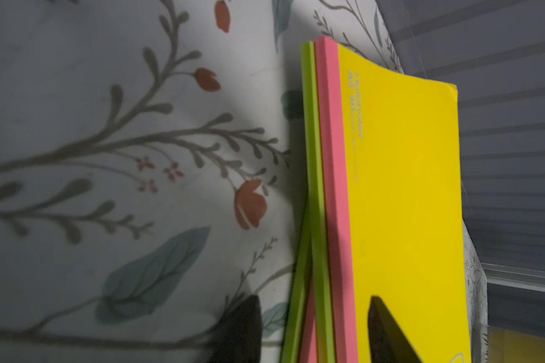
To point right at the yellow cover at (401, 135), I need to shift 5.0cm to the right and 2.8cm up.
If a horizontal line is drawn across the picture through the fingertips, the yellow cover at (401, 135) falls above it.
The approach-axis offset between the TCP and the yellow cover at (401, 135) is 8.1cm.
